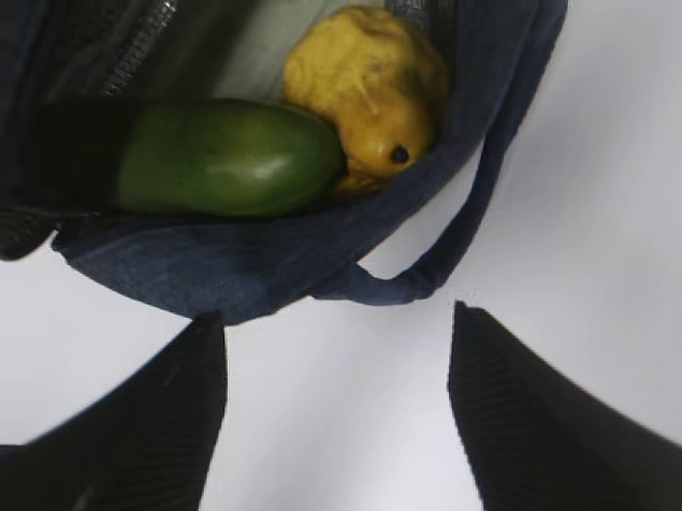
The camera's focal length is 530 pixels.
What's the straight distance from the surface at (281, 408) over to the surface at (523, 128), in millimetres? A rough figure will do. 205
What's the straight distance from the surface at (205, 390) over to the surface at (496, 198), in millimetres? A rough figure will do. 222
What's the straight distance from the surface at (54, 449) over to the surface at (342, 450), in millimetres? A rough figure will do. 238
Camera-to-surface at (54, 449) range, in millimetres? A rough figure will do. 70
